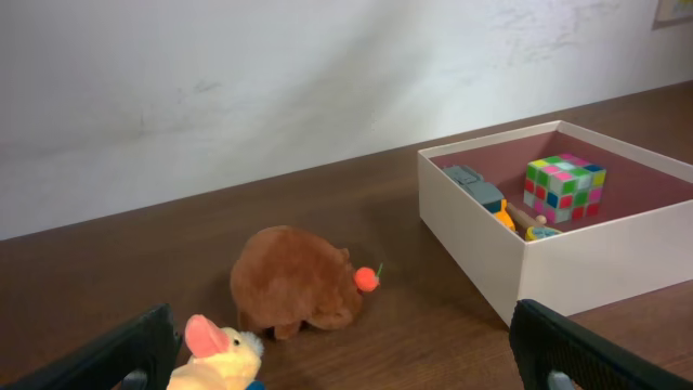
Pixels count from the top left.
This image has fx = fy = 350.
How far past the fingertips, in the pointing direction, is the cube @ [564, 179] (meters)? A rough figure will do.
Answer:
To be level with the cube @ [564, 179], the gripper must still advance 0.28 meters.
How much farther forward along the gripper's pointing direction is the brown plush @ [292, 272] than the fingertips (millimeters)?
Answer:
Depth-wise, along the approach, the brown plush @ [292, 272] lies in front of the fingers by 157 millimeters.
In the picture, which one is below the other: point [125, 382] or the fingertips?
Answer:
In the picture, point [125, 382] is below the fingertips.
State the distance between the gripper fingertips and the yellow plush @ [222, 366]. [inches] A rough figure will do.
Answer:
The gap between the jaw tips and the yellow plush @ [222, 366] is about 7 inches.
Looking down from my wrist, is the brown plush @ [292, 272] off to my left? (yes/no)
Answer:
Yes.
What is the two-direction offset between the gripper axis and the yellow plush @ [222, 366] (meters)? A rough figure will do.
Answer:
The alignment correction needed for the yellow plush @ [222, 366] in the tool frame is 0.09 meters to the left and 0.14 meters down.
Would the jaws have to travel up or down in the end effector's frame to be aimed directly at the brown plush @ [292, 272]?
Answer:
In the end effector's frame, the vertical direction toward the brown plush @ [292, 272] is down.
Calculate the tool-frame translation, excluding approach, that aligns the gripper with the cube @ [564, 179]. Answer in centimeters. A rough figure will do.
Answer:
To line the gripper up with the cube @ [564, 179] in its own frame, it should move 23 centimeters to the right and 8 centimeters down.
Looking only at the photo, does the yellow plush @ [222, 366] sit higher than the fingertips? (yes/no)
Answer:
No.
